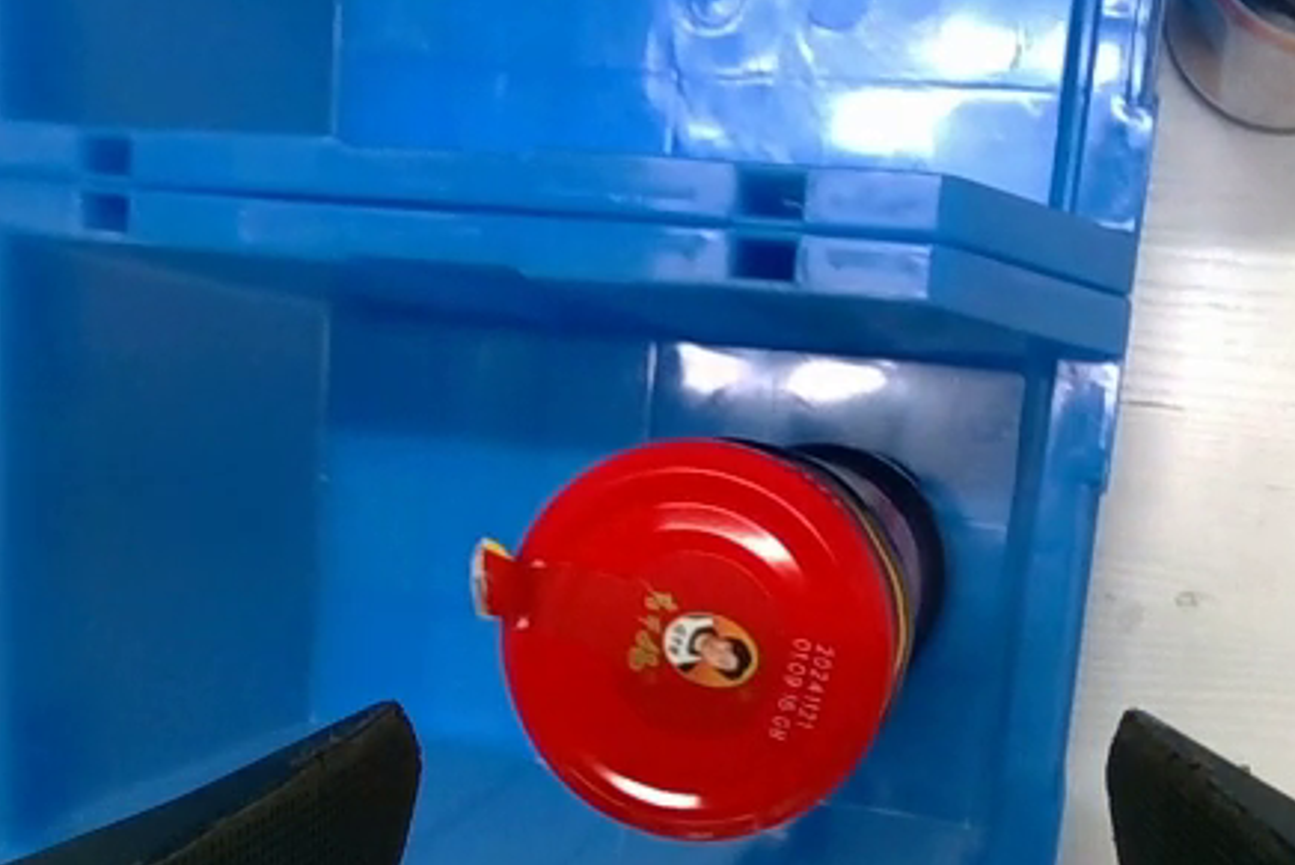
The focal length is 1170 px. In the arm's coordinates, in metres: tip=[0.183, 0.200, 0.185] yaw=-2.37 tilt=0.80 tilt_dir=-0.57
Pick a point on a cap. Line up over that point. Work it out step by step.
Cap: pixel (705, 634)
Going straight down, the gripper lands at: (818, 690)
Offset right in the image ≈ -0.018 m
Offset up in the image ≈ 0.009 m
Image right, in the arm's axes = (cos(yaw), sin(yaw)) = (cos(-2.37), sin(-2.37)) = (-0.717, -0.697)
Image up, in the arm's axes = (-sin(yaw), cos(yaw)) = (0.697, -0.717)
Move = offset right × image right + offset up × image up = -0.018 × (-0.717, -0.697) + 0.009 × (0.697, -0.717) = (0.019, 0.006) m
Target = tip + move = (0.183, 0.200) + (0.019, 0.006) = (0.202, 0.206) m
Length of the move = √(0.019² + 0.006²) = 0.01992 m
Already lined up (within 0.02 m)? 0.01992 < 0.02, so yes
